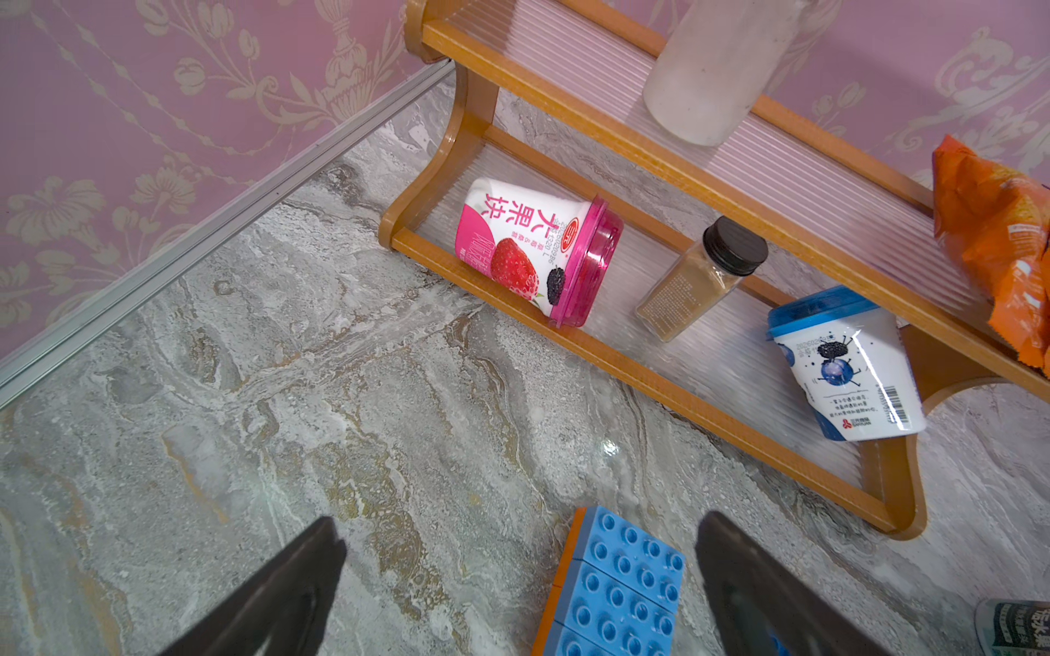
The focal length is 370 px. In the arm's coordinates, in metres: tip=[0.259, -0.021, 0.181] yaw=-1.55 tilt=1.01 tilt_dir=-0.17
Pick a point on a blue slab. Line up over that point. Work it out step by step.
Blue slab: at (618, 548)
Spot straight below the gripper: (446, 539)
Error right in the picture ≈ 0.101 m
Error up in the picture ≈ -0.004 m
Picture right, in the arm's axes = (cos(yaw), sin(yaw)) = (cos(-1.55), sin(-1.55)) = (0.021, -1.000)
Picture up, in the arm's axes = (-sin(yaw), cos(yaw)) = (1.000, 0.021)
Move = error right × picture right + error up × picture up = 0.101 × (0.021, -1.000) + (-0.004) × (1.000, 0.021) = (-0.002, -0.101) m
Target = tip + move = (0.259, -0.021) + (-0.002, -0.101) = (0.257, -0.122) m
Length of the move = √((-0.002)² + (-0.101)²) = 0.101 m
Lined up before moving (within 0.02 m)? 0.101 ≥ 0.02, so no
